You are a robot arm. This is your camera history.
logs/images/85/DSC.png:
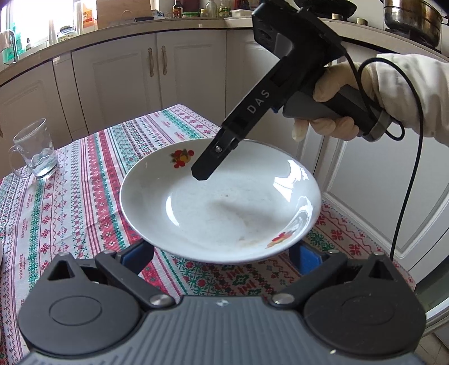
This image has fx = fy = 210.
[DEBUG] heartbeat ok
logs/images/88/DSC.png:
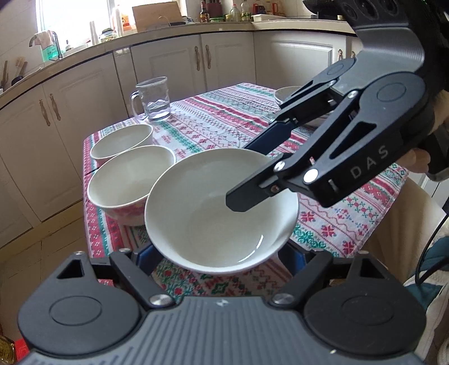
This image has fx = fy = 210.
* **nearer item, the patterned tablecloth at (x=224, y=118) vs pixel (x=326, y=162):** Pixel (x=326, y=162).
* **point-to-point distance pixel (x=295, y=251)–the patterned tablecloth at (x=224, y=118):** 380 mm.
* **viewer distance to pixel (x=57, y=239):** 914 mm.
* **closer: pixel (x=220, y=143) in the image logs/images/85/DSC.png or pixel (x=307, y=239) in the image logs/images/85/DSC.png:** Pixel (x=220, y=143) in the image logs/images/85/DSC.png.
